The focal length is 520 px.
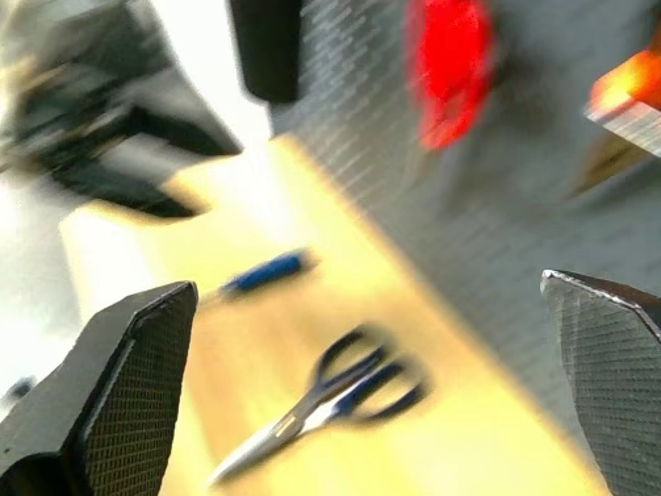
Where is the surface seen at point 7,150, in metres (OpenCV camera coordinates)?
(-0.137, -0.041, 0.218)

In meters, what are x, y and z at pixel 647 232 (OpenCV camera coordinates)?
(0.147, -0.007, 0.242)

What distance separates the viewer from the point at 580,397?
0.09 meters

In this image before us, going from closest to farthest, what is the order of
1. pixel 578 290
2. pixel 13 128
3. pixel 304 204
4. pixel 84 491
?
pixel 84 491 < pixel 578 290 < pixel 13 128 < pixel 304 204

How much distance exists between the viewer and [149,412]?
7.6 centimetres

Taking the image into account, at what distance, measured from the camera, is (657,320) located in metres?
0.07

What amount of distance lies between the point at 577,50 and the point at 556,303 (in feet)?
0.59

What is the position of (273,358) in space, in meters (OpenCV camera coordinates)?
(-0.048, 0.092, 0.432)

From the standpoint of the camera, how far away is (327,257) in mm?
509

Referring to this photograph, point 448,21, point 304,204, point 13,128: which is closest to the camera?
point 13,128

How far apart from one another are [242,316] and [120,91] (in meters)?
0.27

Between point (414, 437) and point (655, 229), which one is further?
point (414, 437)

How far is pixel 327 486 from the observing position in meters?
0.35

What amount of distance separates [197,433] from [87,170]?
236 mm

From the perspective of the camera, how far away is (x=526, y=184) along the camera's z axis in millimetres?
302

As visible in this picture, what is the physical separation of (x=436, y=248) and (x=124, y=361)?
15.86 inches

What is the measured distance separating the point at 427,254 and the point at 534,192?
0.586 feet

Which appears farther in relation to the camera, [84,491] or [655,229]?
[655,229]

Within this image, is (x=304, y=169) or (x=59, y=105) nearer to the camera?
(x=59, y=105)

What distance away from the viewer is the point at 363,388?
1.320 feet

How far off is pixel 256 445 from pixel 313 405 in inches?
2.00

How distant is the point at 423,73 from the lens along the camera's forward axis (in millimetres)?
287

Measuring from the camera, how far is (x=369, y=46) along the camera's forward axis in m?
0.40
